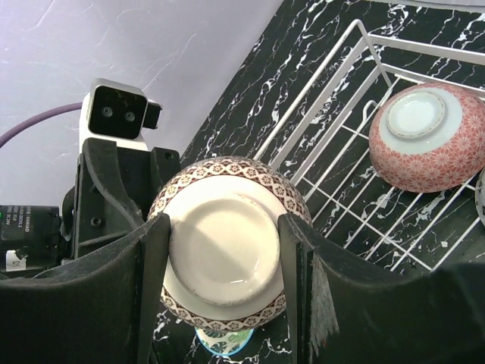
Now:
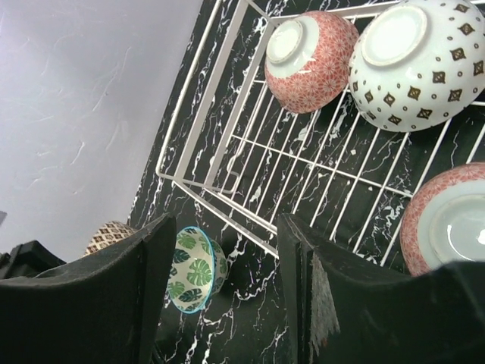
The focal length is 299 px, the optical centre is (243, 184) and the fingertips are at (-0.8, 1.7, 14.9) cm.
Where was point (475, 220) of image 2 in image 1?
out of view
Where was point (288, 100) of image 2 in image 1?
[393, 174]
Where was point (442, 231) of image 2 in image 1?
out of view
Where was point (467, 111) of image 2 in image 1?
out of view
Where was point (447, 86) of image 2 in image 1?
out of view
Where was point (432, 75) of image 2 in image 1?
out of view
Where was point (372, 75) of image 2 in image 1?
out of view
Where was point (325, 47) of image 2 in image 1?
[465, 138]
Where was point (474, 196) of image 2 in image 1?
out of view
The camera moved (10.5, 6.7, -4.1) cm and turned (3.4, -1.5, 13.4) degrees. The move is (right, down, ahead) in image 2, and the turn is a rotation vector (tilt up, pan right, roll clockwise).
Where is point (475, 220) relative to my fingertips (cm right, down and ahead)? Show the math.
In image 1: out of view, so can't triangulate
Depth ≈ 17.2 cm
Right of the camera ≈ 13.5 cm
Down from the camera ≈ 2.1 cm
Offset = (right, down, depth) − fingertips = (13.5, 2.1, 17.2) − (-0.8, 1.7, 14.9) = (14.3, 0.4, 2.3) cm
Between the fingers? no
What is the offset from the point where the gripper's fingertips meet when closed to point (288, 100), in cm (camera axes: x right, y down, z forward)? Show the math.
In image 1: (393, 174)
Lens distortion: small
Without the rotation = (393, 174) rotated by (-3.4, 1.5, -13.4) degrees = (398, 156)
Shift in x = 398 − 288 = 110 px
Pixels from centre = 398 − 243 = 155 px
Depth = (focal length × move right − pixels from centre × move ahead) / shift = (299 × 10.5 − 155 × (-4.1)) / 110 = (3139.5 − (-635.5)) / 110 = 3775 / 110 = 34.3 cm
Right of the camera = (x − centre x) × depth / focal length = (288 − 243) × 34.3 / 299 = 5.2 cm
Down from the camera = (y − centre y) × depth / focal length = (100 − 184) × 34.3 / 299 = -9.6 cm
Offset = (right, down, depth) − fingertips = (5.2, -9.6, 34.3) − (-0.8, 1.7, 14.9) = (6.0, -11.3, 19.4) cm
Between the fingers? no
